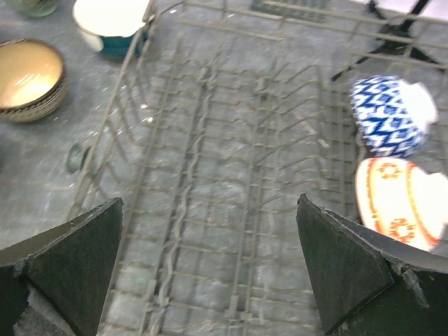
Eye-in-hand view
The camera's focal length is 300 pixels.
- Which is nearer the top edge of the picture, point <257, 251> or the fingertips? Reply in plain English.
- The fingertips are closer to the top edge than point <257, 251>.
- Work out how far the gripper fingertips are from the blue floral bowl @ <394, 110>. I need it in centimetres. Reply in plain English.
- roughly 27.3 centimetres
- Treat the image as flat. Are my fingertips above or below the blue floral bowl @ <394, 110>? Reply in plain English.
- The fingertips appear below the blue floral bowl @ <394, 110> in the image.
